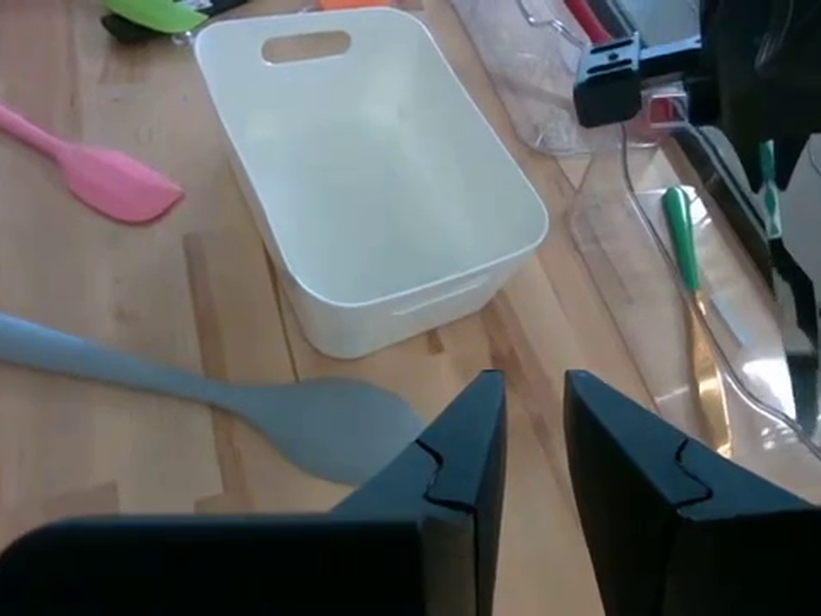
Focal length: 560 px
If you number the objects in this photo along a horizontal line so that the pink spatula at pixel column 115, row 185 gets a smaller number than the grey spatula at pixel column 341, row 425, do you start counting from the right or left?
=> Left
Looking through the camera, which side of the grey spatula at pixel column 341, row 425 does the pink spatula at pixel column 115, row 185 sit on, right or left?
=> Left
